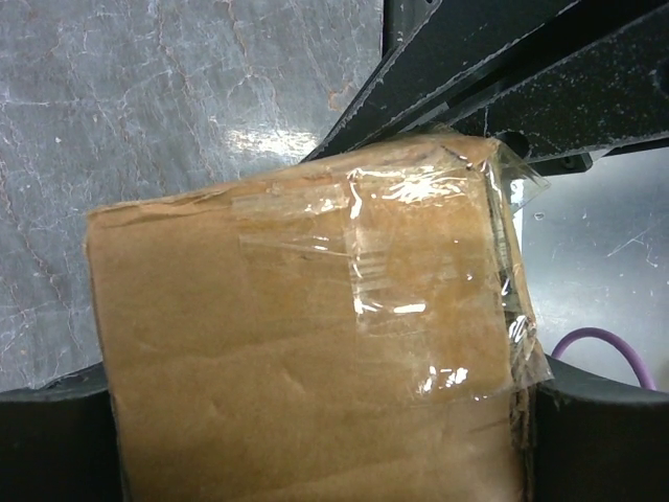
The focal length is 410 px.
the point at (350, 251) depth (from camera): 0.069 m
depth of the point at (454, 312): 0.073 m
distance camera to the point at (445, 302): 0.073 m
